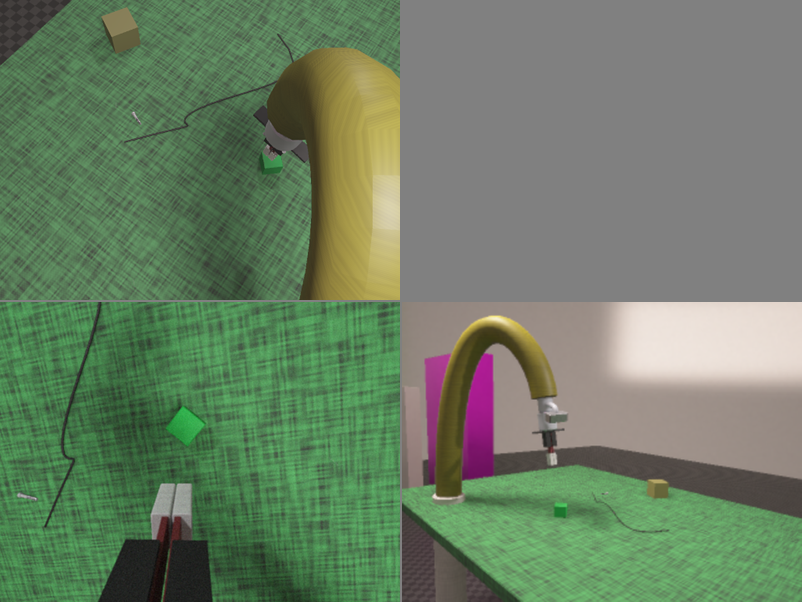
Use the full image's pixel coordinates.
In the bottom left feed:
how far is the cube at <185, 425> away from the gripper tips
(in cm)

around 11.5 cm

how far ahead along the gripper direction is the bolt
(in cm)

around 14.8 cm

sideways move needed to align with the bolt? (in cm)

23.4 cm to the left

